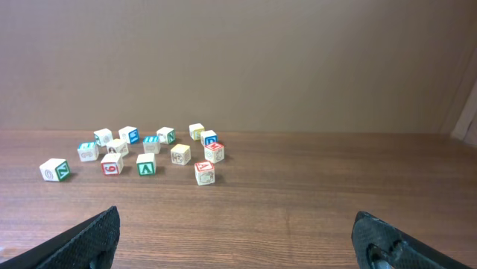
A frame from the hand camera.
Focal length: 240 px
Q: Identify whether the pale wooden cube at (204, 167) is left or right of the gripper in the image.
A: left
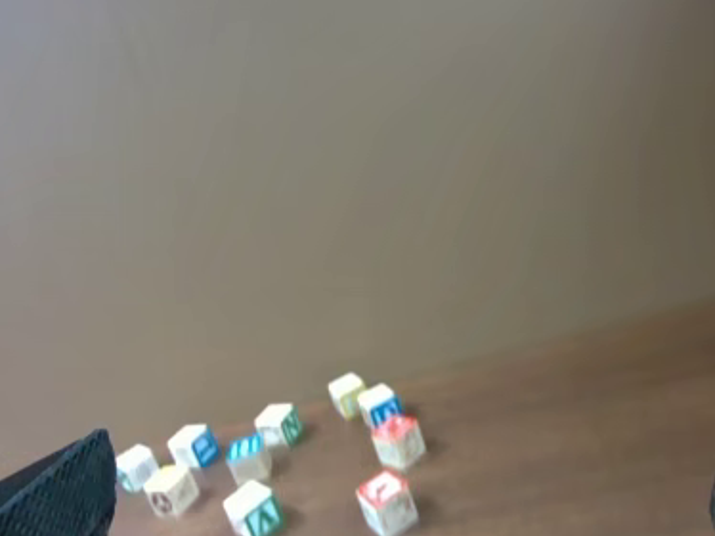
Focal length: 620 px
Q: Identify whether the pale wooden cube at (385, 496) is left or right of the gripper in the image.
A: left
